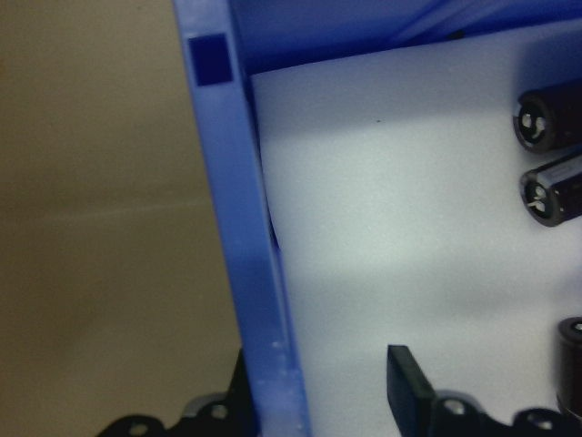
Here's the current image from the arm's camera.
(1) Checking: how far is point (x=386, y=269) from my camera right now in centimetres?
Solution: around 22.9cm
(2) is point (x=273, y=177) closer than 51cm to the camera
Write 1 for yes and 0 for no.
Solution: 1
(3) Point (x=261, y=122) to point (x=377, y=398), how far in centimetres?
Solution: around 16.8cm
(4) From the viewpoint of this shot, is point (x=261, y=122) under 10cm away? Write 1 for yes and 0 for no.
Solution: 0
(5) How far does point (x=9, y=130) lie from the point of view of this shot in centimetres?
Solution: around 21.6cm
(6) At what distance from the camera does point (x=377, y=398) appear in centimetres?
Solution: around 24.2cm
